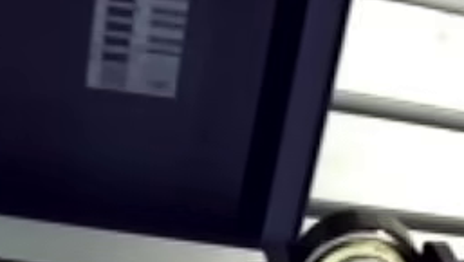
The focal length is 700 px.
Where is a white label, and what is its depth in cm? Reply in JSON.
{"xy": [141, 4], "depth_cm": 25.7}
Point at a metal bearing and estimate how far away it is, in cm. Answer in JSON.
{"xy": [356, 235], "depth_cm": 17.1}
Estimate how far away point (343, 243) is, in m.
0.171
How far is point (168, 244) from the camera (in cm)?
30.9
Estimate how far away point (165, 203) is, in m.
0.293
